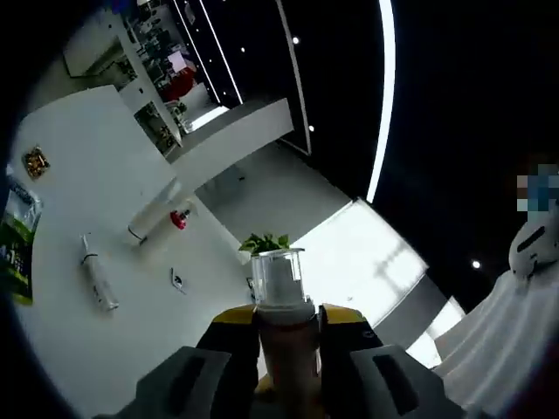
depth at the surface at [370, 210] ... 2.9 m
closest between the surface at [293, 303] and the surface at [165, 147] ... the surface at [293, 303]
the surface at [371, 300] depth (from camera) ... 2.2 m
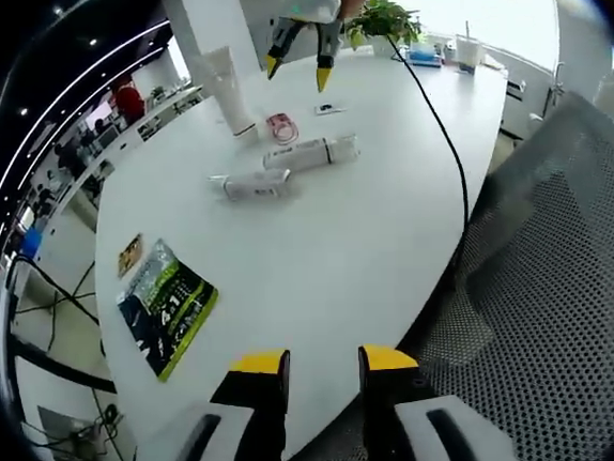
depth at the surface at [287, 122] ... 0.3 m
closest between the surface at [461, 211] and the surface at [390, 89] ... the surface at [461, 211]
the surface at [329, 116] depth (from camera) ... 0.4 m
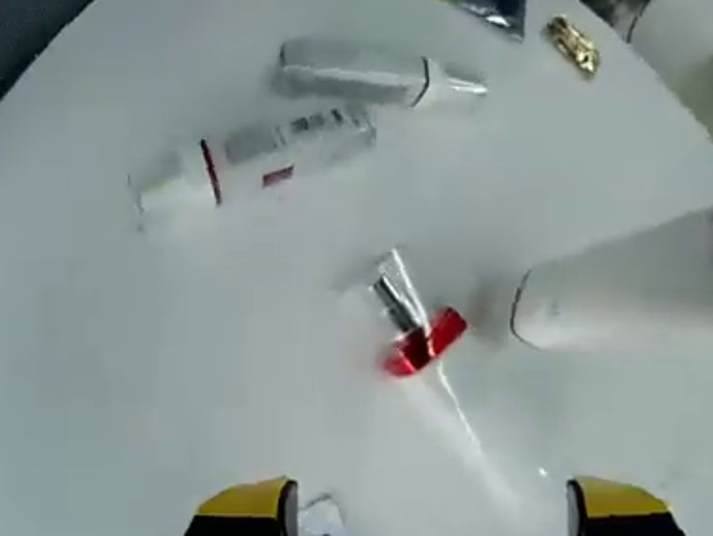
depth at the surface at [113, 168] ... 0.2 m
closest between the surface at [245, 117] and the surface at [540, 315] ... the surface at [540, 315]
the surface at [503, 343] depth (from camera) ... 0.2 m
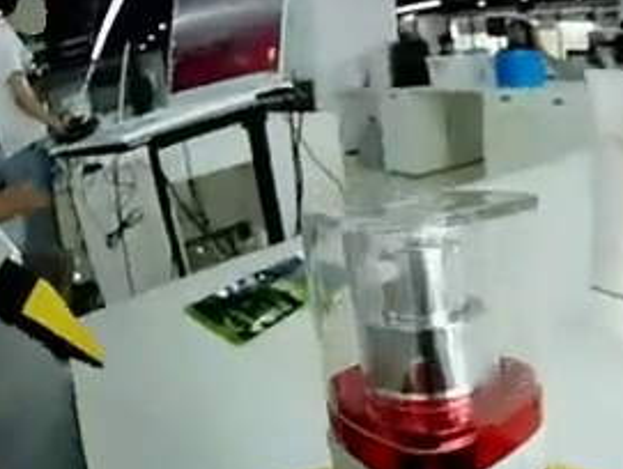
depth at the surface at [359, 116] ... 4.5 m
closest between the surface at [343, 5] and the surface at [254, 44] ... the surface at [254, 44]
